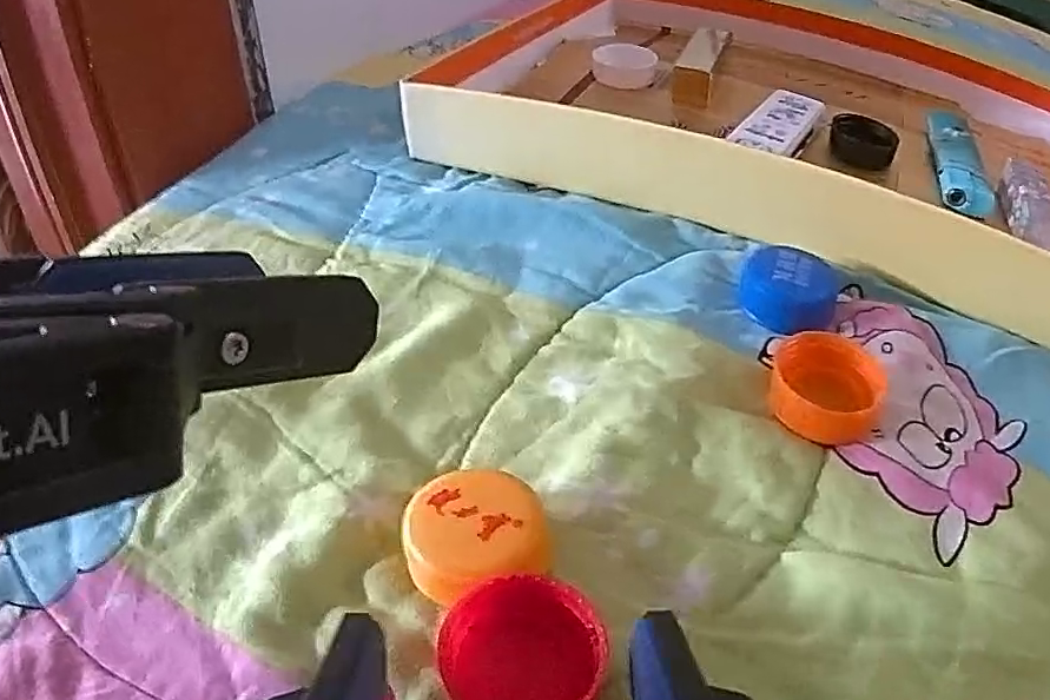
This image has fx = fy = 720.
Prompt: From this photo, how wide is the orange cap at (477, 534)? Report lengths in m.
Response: 0.030m

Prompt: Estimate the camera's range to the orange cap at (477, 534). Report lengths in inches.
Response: 5.6in

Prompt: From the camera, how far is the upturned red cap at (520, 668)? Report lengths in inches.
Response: 5.1in

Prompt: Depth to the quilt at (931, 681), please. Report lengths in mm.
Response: 125mm

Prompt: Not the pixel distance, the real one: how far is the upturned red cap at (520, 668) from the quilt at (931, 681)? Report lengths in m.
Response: 0.085m

